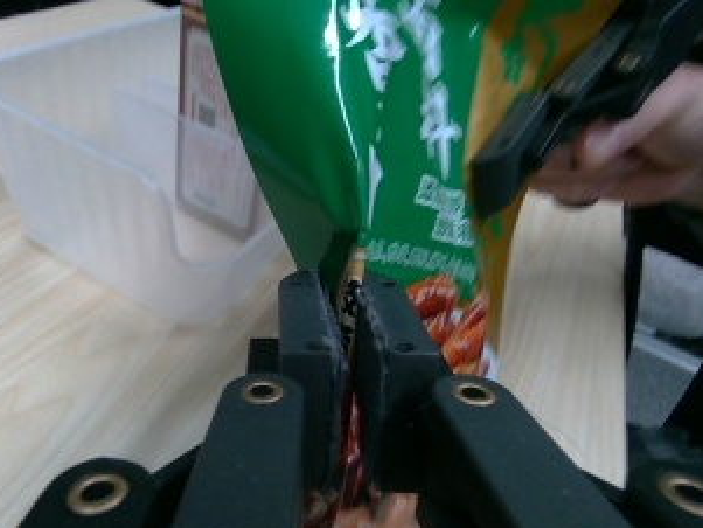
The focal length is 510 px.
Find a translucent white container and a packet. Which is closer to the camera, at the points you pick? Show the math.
Translucent white container: pixel (75, 94), depth ≈ 28.1 cm
Packet: pixel (349, 89), depth ≈ 11.2 cm
Comparison: 11.2 < 28.1
Closer to the camera: packet
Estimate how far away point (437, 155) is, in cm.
14.0
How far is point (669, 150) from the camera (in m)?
0.215
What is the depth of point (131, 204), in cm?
20.5
